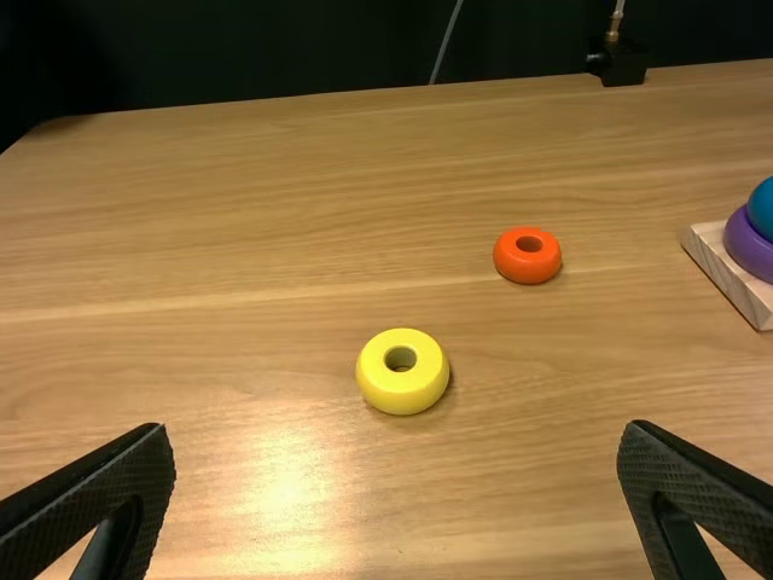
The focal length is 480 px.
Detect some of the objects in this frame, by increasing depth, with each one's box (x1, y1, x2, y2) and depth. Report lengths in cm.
- yellow ring: [356, 329, 449, 414], 25.0 cm
- purple ring: [723, 205, 773, 284], 26.7 cm
- orange ring: [493, 227, 562, 284], 29.6 cm

